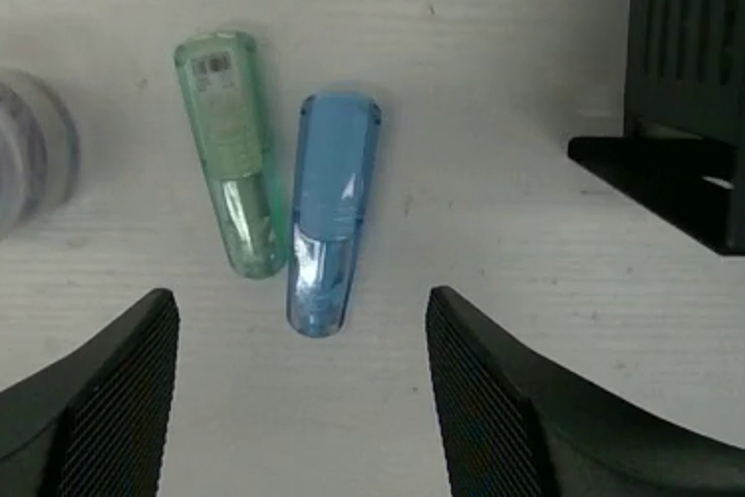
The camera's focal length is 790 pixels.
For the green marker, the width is 1.0 inches.
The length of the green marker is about 3.3 inches.
